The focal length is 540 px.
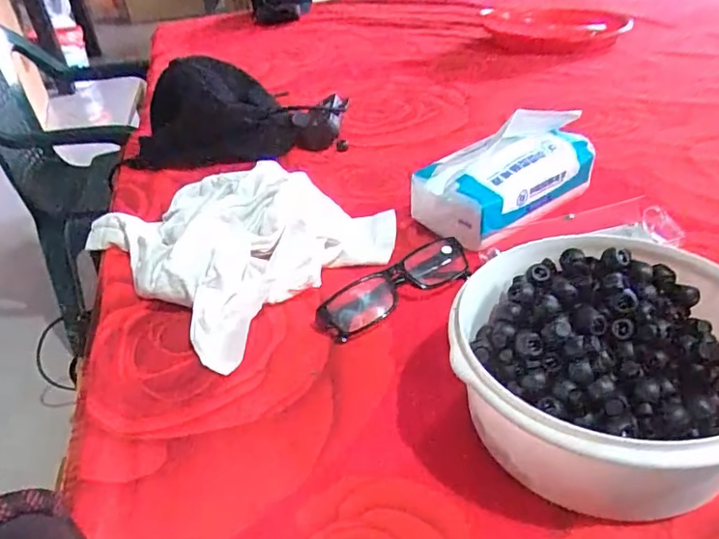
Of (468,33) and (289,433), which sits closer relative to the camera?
(289,433)

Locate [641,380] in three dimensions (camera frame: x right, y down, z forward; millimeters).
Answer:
(154, 61, 296)

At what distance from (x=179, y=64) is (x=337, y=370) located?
1.706ft

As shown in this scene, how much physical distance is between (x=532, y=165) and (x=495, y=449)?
0.281 metres

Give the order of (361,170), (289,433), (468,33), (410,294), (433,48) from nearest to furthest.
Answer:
(289,433) < (410,294) < (361,170) < (433,48) < (468,33)

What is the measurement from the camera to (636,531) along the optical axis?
0.267 m

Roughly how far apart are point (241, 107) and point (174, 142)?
0.397 feet

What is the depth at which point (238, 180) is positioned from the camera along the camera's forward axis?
0.553 m

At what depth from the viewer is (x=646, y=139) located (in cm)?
63.5

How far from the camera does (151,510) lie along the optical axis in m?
0.308

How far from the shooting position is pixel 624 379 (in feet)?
0.980

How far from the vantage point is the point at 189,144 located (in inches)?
29.72

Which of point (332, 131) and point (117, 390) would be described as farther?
point (332, 131)

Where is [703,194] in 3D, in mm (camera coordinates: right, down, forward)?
(334, -73, 525)

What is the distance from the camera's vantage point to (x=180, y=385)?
0.378m

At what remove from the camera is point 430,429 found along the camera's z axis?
13.31 inches

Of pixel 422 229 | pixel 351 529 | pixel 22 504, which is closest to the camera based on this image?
pixel 22 504

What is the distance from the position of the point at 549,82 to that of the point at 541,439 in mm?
752

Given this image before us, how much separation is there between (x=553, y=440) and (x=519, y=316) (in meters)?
0.104

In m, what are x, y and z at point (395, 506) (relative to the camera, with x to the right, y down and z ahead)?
(0.020, 0.129, 0.295)

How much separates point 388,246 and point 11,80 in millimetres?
1019

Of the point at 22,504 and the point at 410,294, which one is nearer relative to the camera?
the point at 22,504

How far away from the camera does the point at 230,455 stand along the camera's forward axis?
1.085 feet
